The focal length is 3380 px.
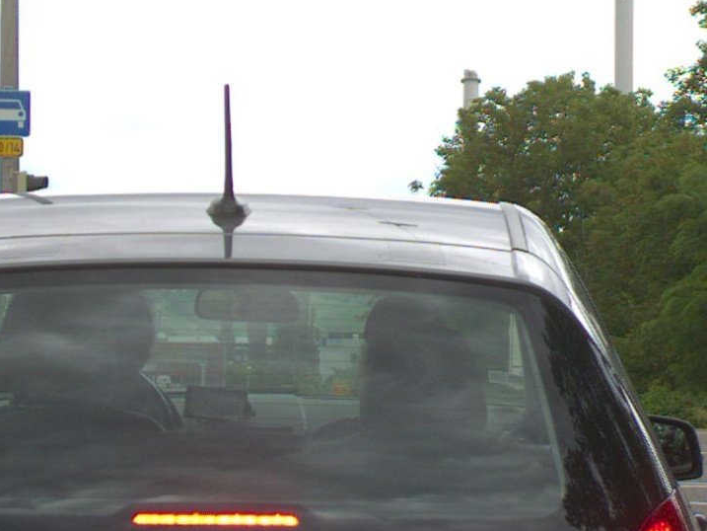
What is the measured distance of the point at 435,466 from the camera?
17.4ft

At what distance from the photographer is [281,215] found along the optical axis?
5.74 m

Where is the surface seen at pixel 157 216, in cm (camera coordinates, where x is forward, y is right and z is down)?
(575, -33, -8)

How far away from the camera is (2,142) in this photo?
4304 centimetres

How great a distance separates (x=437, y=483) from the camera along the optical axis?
5535 millimetres

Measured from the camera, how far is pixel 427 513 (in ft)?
16.8

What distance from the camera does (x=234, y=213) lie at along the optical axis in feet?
18.3

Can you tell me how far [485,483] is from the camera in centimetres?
555

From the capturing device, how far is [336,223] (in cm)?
546

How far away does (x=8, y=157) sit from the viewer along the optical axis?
43423 mm
